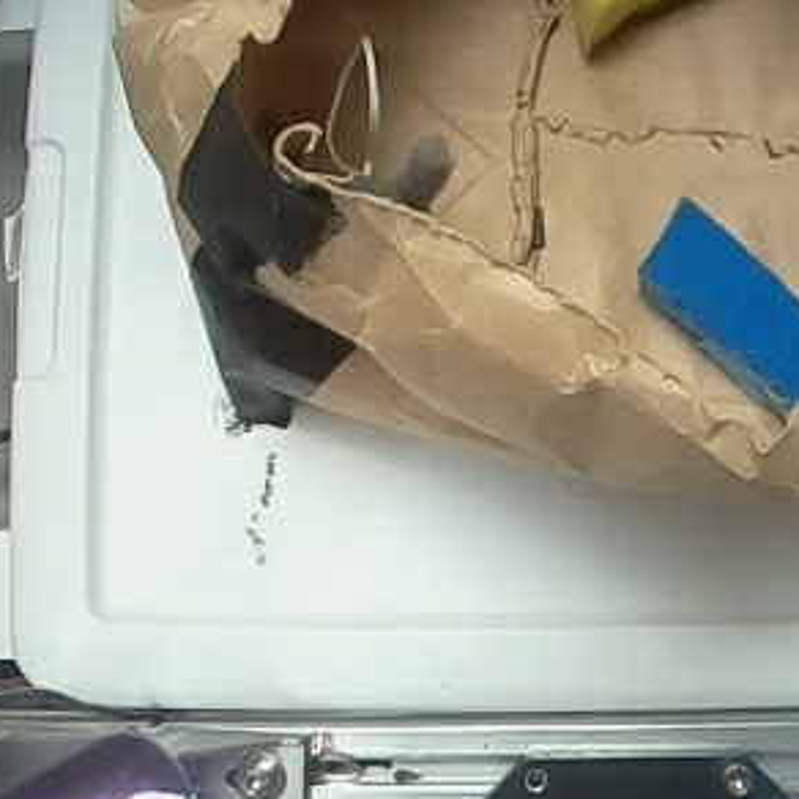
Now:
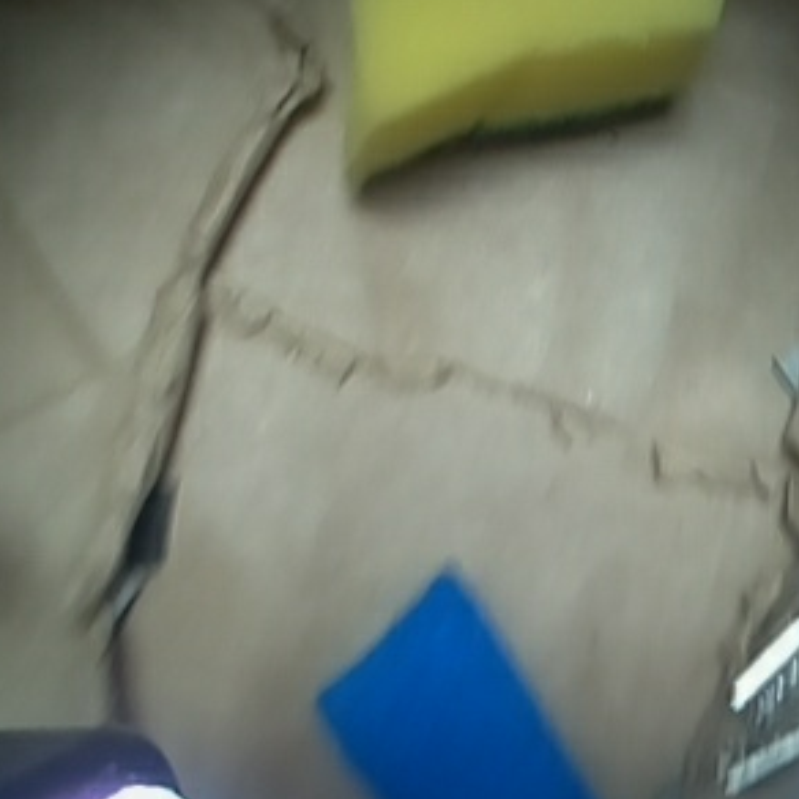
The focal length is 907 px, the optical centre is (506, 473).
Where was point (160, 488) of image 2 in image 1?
[538, 207]
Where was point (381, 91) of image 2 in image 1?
out of view
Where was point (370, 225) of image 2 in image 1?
[597, 72]
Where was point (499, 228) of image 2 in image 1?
[659, 57]
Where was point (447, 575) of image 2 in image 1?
[683, 202]
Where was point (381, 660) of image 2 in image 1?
[664, 244]
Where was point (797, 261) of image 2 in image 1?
out of view
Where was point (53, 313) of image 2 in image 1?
[464, 145]
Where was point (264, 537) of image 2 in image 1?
[587, 224]
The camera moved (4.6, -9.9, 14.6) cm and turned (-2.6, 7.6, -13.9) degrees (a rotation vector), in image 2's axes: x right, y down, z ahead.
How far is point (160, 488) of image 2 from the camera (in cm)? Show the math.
Same point in image 1: (538, 207)
Lens distortion: small
Without the rotation = (538, 207) rotated by (2.6, -7.6, 13.9) degrees = (487, 163)
Shift in x = 487 - 160 = 327 px
Pixels from centre = 487 - 506 = -19 px
Depth = (focal length * move right - pixels from centre * move ahead) / shift = (907 * 4.6 - (-19) * 14.6) / 327 = (4172.2 - (-277.4)) / 327 = 4449.6 / 327 = 13.6 cm
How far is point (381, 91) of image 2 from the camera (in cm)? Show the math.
Same point in image 1: out of view, so can't triangulate
Depth by eye: about 12.0 cm
